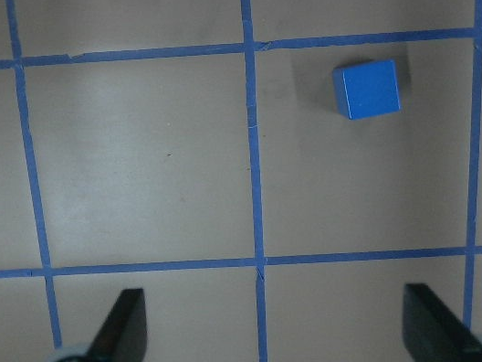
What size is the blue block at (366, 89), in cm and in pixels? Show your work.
Actual size ≈ 5.9 cm
Opposite edges: (336, 95), (397, 84)
Size in the image = √((397 − 336)² + (95 − 84)²) = 62 px
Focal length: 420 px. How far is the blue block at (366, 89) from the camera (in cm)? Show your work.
Depth = focal length × actual size ÷ size in the image = 420 × 5.9 ÷ 62 = 40.0 cm
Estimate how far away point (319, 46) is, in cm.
44.3
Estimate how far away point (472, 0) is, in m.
0.43
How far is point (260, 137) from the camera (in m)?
0.46
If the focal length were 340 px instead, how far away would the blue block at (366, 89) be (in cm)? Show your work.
Depth = focal length × actual size ÷ size in the image = 340 × 5.9 ÷ 62 = 32.4 cm
